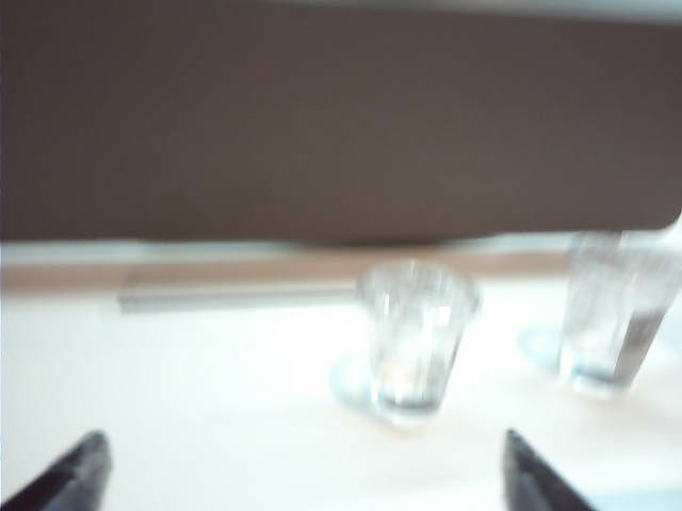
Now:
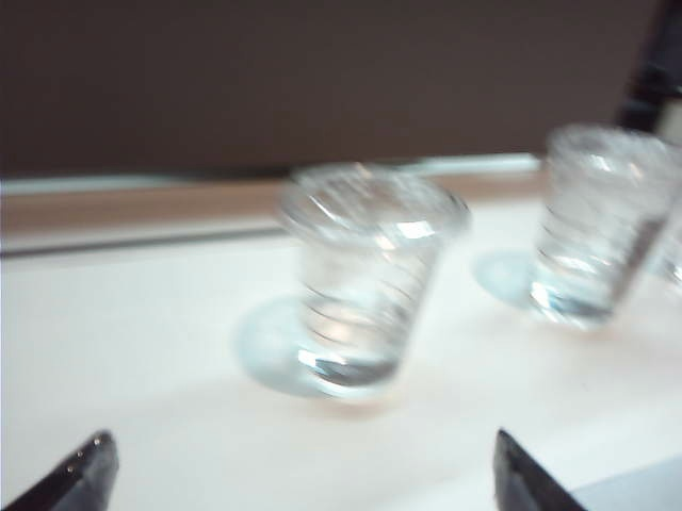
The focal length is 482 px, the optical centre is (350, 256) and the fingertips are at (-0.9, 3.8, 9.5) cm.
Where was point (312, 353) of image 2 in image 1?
[378, 389]
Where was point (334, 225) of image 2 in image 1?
[388, 303]
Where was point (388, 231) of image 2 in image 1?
[424, 310]
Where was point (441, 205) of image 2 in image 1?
[464, 293]
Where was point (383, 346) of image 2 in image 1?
[424, 388]
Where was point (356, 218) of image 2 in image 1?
[403, 300]
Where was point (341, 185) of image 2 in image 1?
[396, 275]
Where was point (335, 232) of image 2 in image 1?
[388, 309]
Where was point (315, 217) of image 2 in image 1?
[376, 296]
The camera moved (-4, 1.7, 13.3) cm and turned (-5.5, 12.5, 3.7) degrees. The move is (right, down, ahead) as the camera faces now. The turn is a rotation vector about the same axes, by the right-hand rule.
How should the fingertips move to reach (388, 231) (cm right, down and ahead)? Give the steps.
Same point in image 1: (424, 310)
Lens distortion: small
Corrected for the turn = (424, 310) rotated by (5.5, -12.5, -3.7) degrees = (320, 262)
Parallax in x = 320 - 388 = -68 px
Pixels from centre = 320 - 350 = -30 px
Depth = (focal length * move right - pixels from centre * move ahead) / parallax = (482 * (-4) - (-30) * 13.3) / (-68) = (-1928 - (-399)) / (-68) = -1529 / (-68) = 22.5 cm
Right of the camera = (x - centre x) * depth / focal length = (388 - 350) * 22.5 / 482 = 1.8 cm
Down from the camera = (y - centre y) * depth / focal length = (231 - 256) * 22.5 / 482 = -1.2 cm
Offset = (right, down, depth) - fingertips = (1.8, -1.2, 22.5) - (-0.9, 3.8, 9.5) = (2.7, -5.0, 13.0) cm
If I closed now, would that point be between the fingertips? no
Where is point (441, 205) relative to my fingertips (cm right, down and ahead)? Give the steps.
Same point in image 1: (464, 293)
Lens distortion: small
Corrected for the turn = (464, 293) rotated by (5.5, -12.5, -3.7) degrees = (357, 242)
Parallax in x = 357 - 441 = -84 px
Pixels from centre = 357 - 350 = 7 px
Depth = (focal length * move right - pixels from centre * move ahead) / parallax = (482 * (-4) - 7 * 13.3) / (-84) = (-1928 - 93.1) / (-84) = -2021.1 / (-84) = 24.1 cm
Right of the camera = (x - centre x) * depth / focal length = (441 - 350) * 24.1 / 482 = 4.5 cm
Down from the camera = (y - centre y) * depth / focal length = (205 - 256) * 24.1 / 482 = -2.6 cm
Offset = (right, down, depth) - fingertips = (4.5, -2.6, 24.1) - (-0.9, 3.8, 9.5) = (5.4, -6.4, 14.6) cm
If I closed now, would that point be between the fingertips? no
